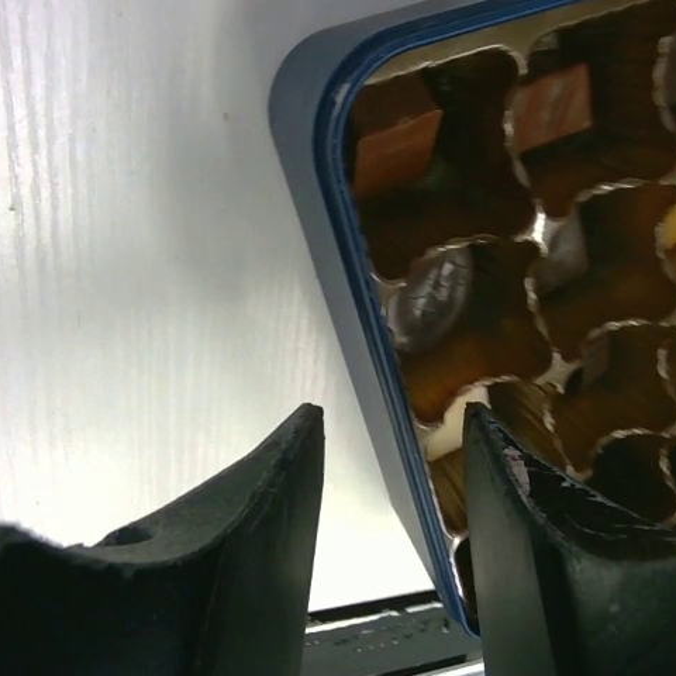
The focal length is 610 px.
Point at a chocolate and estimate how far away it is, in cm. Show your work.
Position in the image: (549, 106)
Endpoints: (541, 78), (561, 136)
Size in pixels = sqrt((561 - 541)^2 + (136 - 78)^2) = 61 px
True size: about 1.7 cm
Distance from the camera = focal length * true size / size in pixels = 610 * 1.7 / 61 = 17.0 cm
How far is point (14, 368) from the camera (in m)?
0.164
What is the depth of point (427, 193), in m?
0.156
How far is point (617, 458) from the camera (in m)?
0.207
